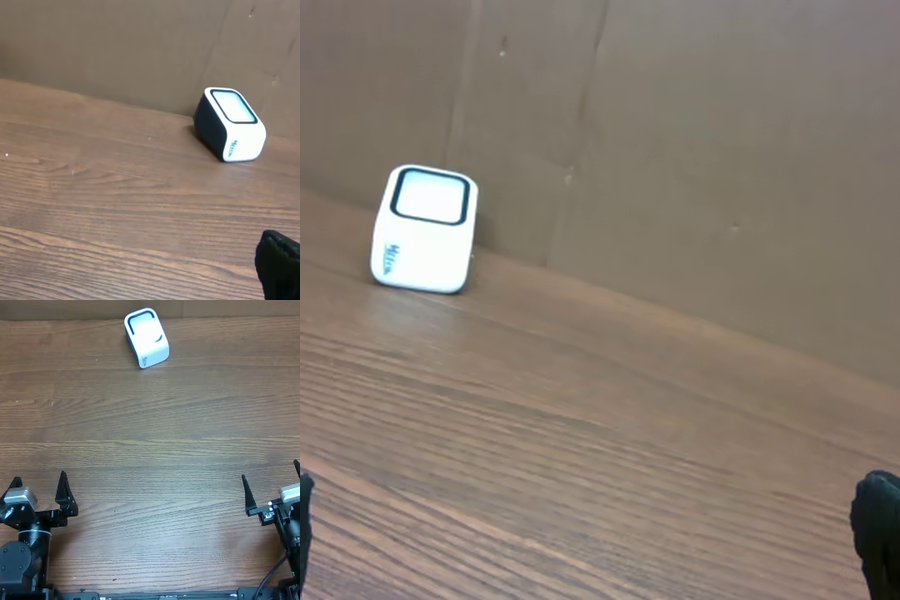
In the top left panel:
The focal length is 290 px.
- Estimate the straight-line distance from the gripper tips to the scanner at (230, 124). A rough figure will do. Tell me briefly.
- Distance from the fingertips to the scanner at (230, 124): 429 millimeters.
